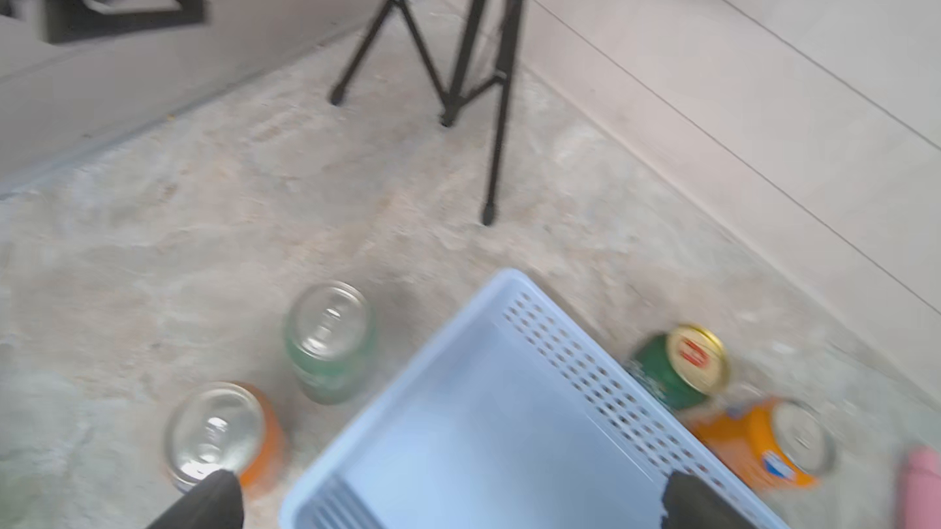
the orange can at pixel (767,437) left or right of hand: right
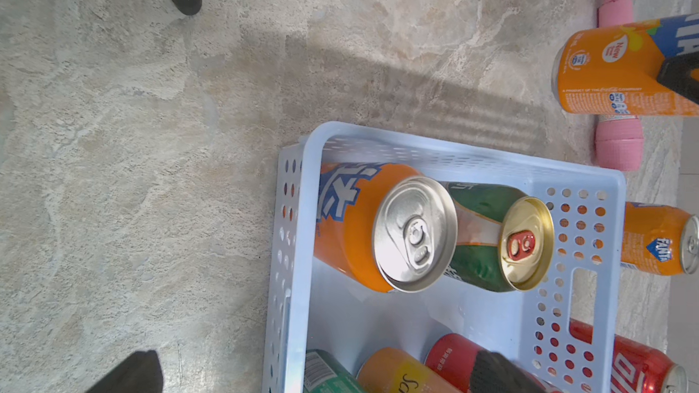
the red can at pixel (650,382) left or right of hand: right
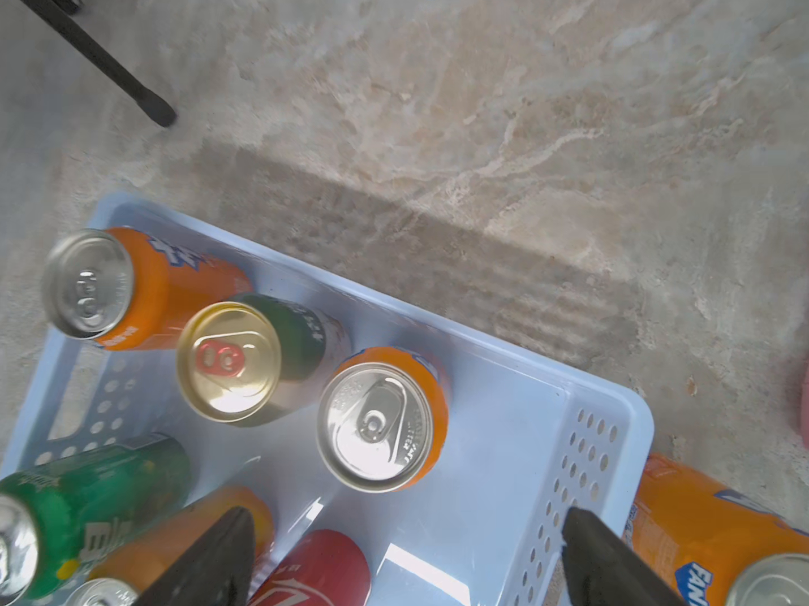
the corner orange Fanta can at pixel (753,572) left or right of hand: right
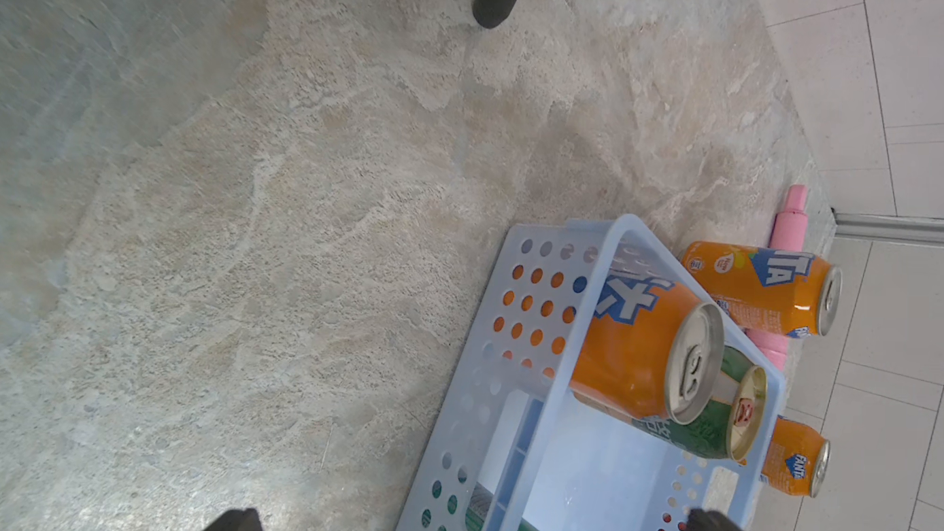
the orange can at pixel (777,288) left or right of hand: right
